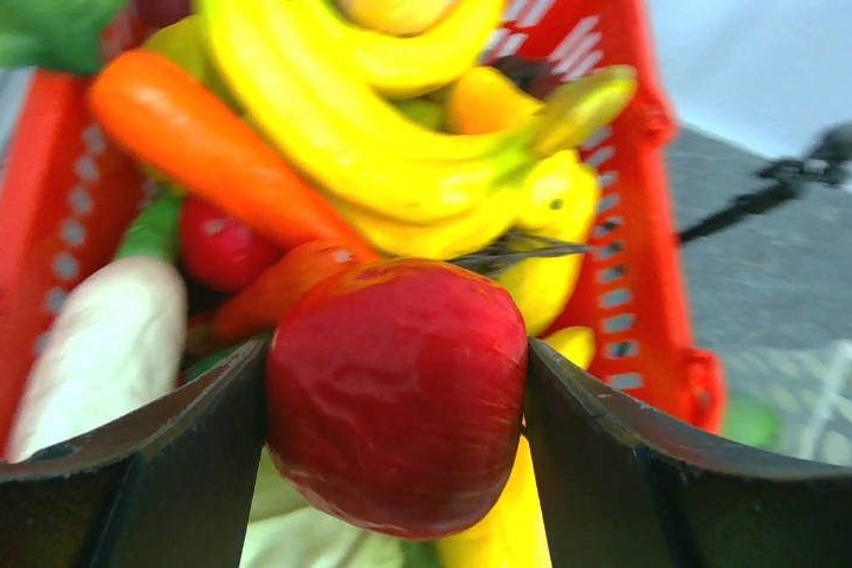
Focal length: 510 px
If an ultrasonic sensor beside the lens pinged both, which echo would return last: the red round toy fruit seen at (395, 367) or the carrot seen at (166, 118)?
the carrot
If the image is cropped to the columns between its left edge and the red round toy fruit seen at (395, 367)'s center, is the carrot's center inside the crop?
yes
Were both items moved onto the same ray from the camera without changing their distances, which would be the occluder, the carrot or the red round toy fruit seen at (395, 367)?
the red round toy fruit
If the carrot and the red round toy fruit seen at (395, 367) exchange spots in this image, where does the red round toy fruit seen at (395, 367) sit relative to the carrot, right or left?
left
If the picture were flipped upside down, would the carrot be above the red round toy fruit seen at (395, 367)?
no
